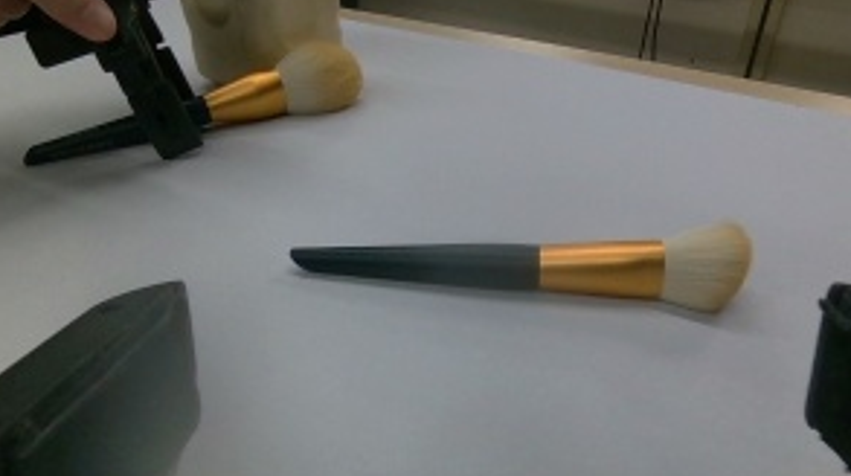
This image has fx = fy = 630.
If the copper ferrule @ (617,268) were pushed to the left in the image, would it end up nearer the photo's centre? yes
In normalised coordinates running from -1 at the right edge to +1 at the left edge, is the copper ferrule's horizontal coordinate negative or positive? negative
